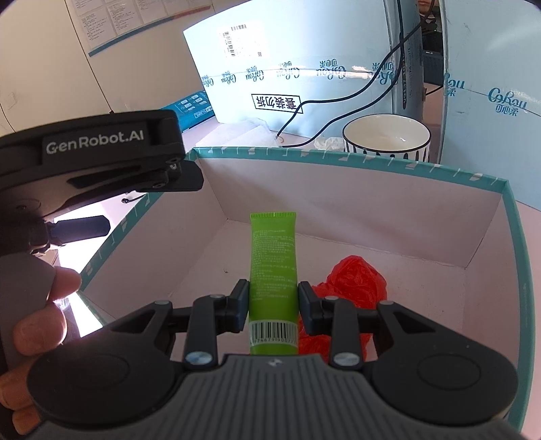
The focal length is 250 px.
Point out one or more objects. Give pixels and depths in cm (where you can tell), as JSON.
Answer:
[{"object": "teal-rimmed box", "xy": [338, 157], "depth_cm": 19.0}, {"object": "green tube", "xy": [273, 261], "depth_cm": 12.9}, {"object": "red plastic bag", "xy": [355, 278]}]

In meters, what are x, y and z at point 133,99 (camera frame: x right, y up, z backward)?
(-1.008, 0.908, -1.457)

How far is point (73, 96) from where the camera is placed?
1.104 metres

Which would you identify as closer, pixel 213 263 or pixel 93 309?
pixel 93 309

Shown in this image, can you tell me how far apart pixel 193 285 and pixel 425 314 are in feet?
0.817

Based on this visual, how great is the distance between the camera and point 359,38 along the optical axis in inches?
9.50

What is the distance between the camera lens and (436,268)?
21.4 centimetres

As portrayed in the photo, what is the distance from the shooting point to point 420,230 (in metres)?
0.199

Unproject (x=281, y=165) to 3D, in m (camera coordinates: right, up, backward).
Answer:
(0.008, 0.054, -0.225)

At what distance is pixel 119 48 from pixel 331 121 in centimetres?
180.5

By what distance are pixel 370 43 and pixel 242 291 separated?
31.7 centimetres

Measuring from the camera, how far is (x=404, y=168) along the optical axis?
0.545 ft

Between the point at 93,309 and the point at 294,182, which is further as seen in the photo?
the point at 294,182

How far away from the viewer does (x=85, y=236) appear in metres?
0.160

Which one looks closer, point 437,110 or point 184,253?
point 184,253

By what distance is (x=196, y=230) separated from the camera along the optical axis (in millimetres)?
293

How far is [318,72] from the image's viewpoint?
328 mm

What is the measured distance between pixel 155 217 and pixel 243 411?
0.749ft
